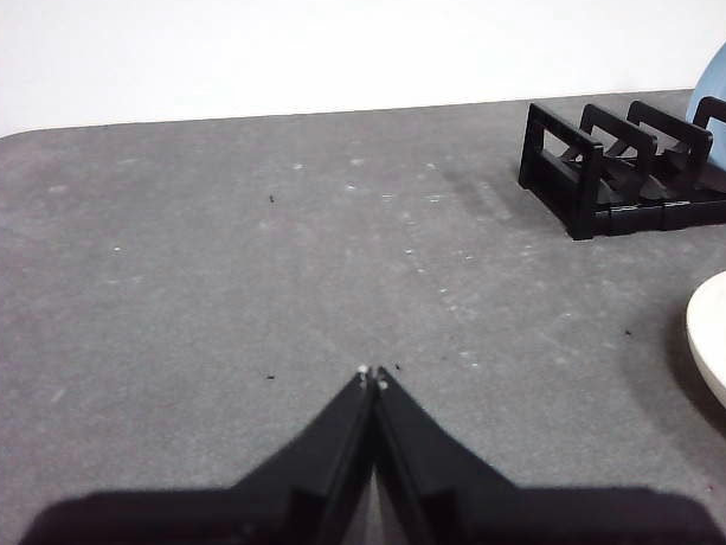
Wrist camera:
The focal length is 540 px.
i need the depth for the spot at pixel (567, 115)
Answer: 71.1 centimeters
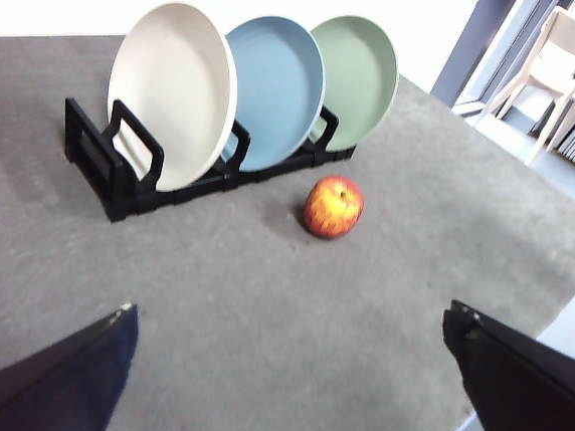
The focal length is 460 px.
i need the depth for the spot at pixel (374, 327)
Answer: 50.2 centimeters
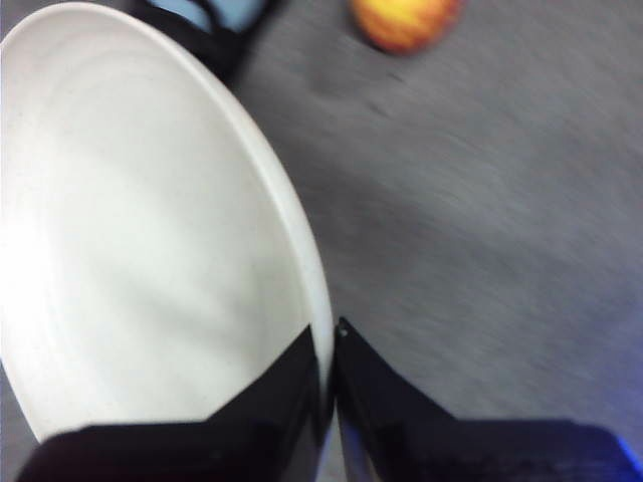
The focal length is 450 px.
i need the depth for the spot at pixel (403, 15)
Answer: 27.7 centimeters
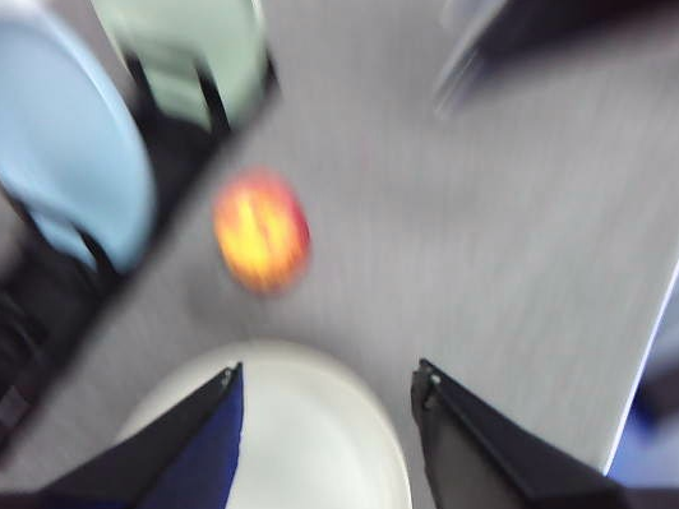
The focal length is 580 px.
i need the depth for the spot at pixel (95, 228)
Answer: 46.1 centimeters
